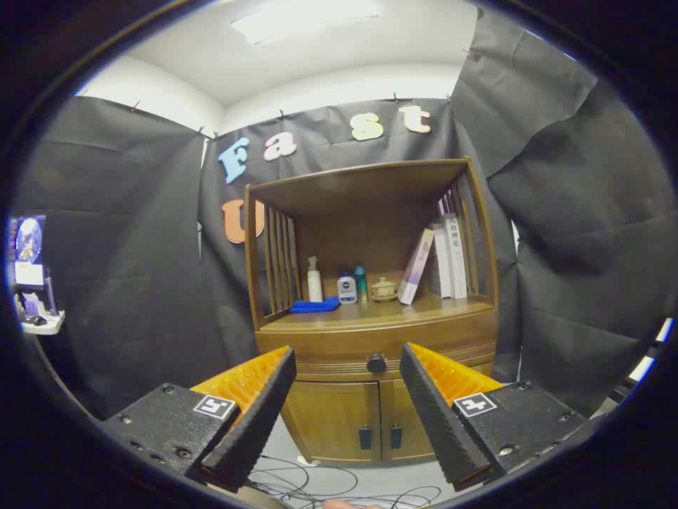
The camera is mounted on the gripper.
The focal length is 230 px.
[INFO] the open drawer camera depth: not visible
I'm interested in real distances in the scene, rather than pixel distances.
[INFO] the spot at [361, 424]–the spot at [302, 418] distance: 6 inches
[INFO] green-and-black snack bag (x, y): green-and-black snack bag not visible
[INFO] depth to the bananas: bananas not visible
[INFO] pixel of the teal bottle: [361, 285]
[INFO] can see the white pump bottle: YES
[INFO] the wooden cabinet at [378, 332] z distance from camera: 17 inches
